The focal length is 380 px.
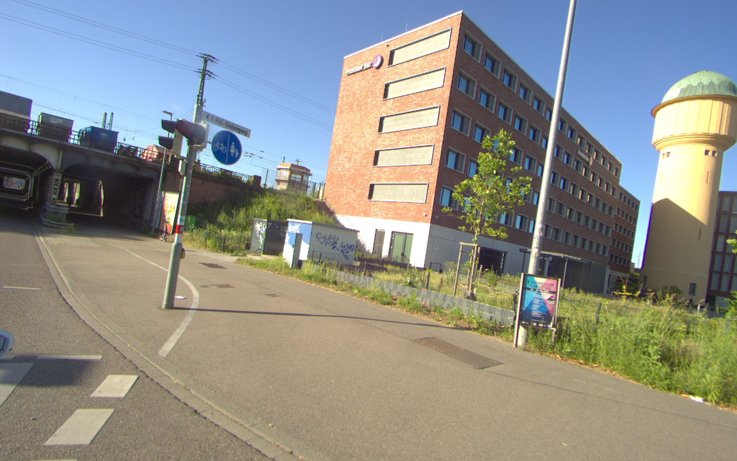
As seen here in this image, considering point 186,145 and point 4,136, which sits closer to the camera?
point 186,145

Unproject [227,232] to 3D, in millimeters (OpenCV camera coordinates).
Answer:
(-9336, -511, 24713)

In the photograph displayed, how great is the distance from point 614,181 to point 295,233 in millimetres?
59245

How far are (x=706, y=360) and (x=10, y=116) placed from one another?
117ft

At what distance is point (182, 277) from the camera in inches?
394

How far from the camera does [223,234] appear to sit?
24.7 meters

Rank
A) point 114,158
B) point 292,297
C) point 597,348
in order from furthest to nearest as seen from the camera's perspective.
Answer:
point 114,158 → point 292,297 → point 597,348

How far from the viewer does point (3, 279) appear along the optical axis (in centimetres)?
729

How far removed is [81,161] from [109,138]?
112 inches

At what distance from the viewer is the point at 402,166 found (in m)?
32.2

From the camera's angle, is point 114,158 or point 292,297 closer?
point 292,297

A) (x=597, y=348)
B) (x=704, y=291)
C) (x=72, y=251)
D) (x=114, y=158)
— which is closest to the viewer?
(x=597, y=348)

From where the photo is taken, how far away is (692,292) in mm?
64885

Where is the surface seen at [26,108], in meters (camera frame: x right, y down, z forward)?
(-25.50, -9.39, 28.08)

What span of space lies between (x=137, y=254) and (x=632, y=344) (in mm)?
15460

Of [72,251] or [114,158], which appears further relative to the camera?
[114,158]

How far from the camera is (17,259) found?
9.95 meters

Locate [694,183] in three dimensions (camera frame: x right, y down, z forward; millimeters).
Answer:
(51904, -8842, 60709)

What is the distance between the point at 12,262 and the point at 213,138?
712 centimetres

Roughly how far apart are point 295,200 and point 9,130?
2053 centimetres

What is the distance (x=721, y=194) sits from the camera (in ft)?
227

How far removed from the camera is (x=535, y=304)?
6.67 meters

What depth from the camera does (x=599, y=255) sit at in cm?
5764
